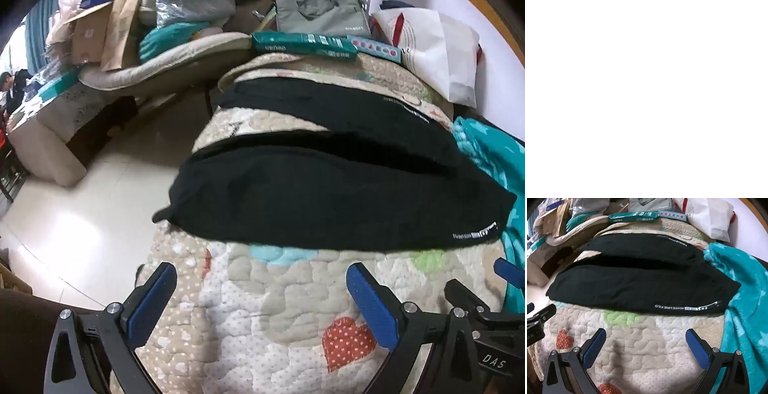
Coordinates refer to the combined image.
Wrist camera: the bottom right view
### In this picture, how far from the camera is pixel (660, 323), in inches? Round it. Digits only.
6

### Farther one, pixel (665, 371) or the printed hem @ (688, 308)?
printed hem @ (688, 308)

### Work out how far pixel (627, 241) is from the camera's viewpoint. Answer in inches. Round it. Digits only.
12

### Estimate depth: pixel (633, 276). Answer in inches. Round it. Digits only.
8

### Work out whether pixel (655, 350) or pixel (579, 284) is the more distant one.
pixel (579, 284)

